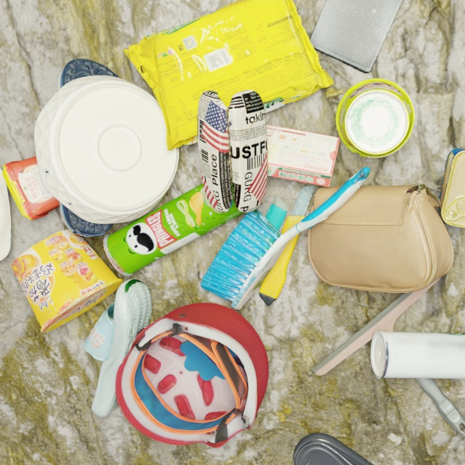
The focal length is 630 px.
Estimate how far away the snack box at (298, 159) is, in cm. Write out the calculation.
Edge pixels: (267, 146), (336, 159)
Real size: about 9.9 cm
Size in the image = sqrt((336 - 267)^2 + (159 - 146)^2) = 70 px
Depth = focal length * real size / size in the image = 630 * 9.9 / 70 = 89.1 cm
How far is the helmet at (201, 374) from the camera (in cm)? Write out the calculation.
Edge pixels: (116, 374), (268, 374)
Real size: about 22.9 cm
Size in the image = 268 - 116 = 152 px
Depth = focal length * real size / size in the image = 630 * 22.9 / 152 = 94.9 cm
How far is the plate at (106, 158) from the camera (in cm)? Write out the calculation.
Edge pixels: (106, 75), (106, 223)
Real size: about 20.4 cm
Size in the image = 223 - 75 = 148 px
Depth = focal length * real size / size in the image = 630 * 20.4 / 148 = 86.8 cm
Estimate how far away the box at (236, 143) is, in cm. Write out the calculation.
Edge pixels: (237, 92), (241, 211)
Real size: about 15.8 cm
Size in the image = sqrt((241 - 237)^2 + (211 - 92)^2) = 119 px
Depth = focal length * real size / size in the image = 630 * 15.8 / 119 = 83.6 cm
